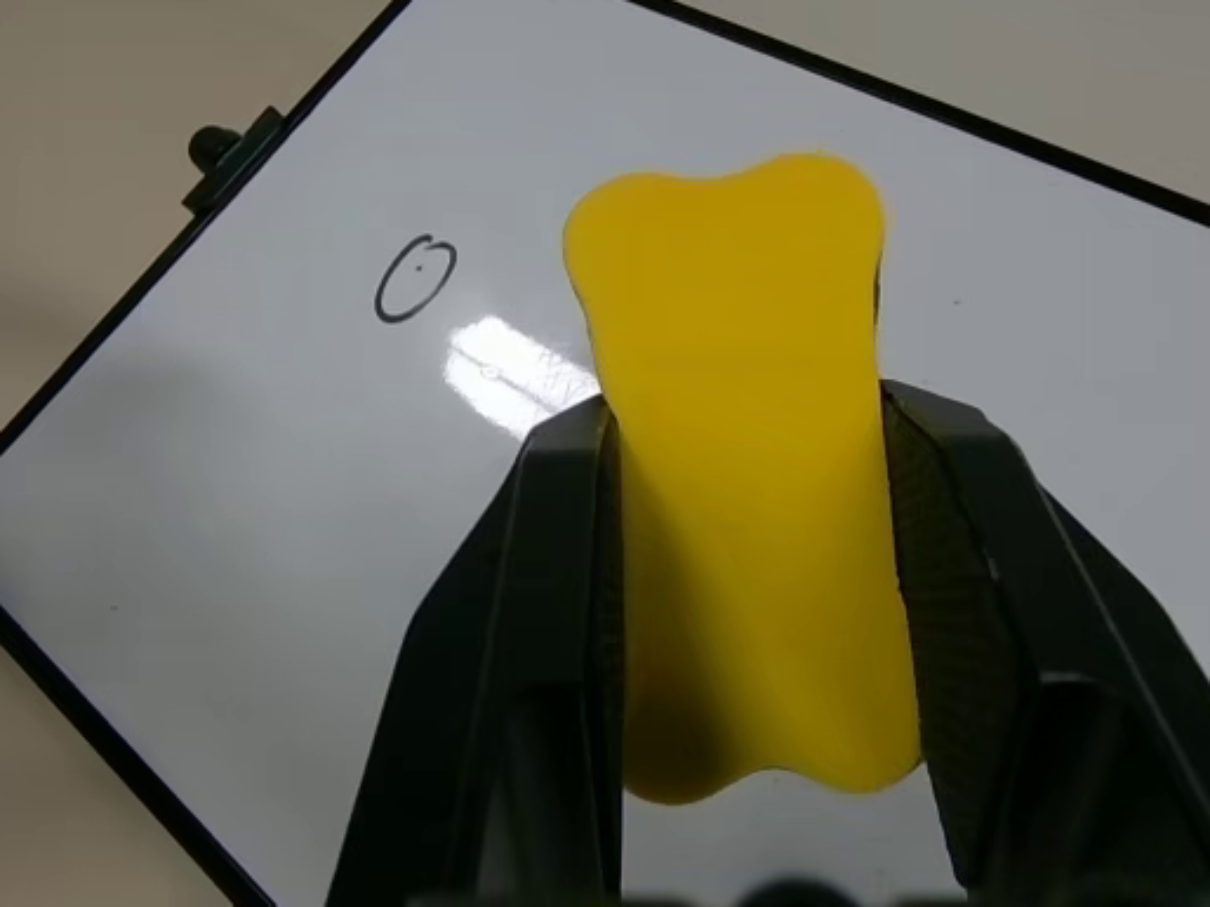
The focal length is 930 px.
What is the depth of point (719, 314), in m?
0.099
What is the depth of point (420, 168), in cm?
21.9
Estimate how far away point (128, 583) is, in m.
0.187
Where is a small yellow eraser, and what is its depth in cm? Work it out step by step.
Location: (745, 460)
Edge pixels: (719, 178), (760, 770)
Span in pixels = sqrt((760 - 719)^2 + (770 - 178)^2) = 593 px
Actual span ≈ 6.2 cm
Distance from the camera = focal length * actual span / span in pixels = 930 * 6.2 / 593 = 9.7 cm
